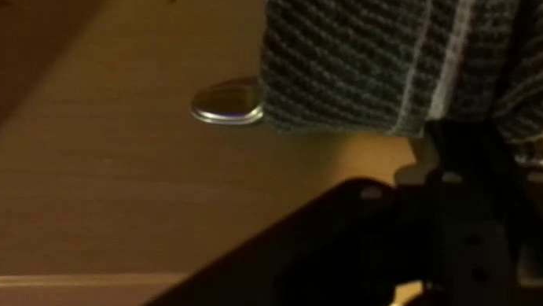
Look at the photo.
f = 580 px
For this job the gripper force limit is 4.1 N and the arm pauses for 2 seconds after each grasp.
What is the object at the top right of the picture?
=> A dark striped cloth
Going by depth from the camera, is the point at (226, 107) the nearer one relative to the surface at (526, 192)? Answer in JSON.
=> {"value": false}
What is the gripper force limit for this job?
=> The gripper force limit is 4.1 N.
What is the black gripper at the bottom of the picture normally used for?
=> It is used for grasping and moving objects.
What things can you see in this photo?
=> A striped cloth, a shiny rounded metal piece, a brown wood-like surface and a black gripper
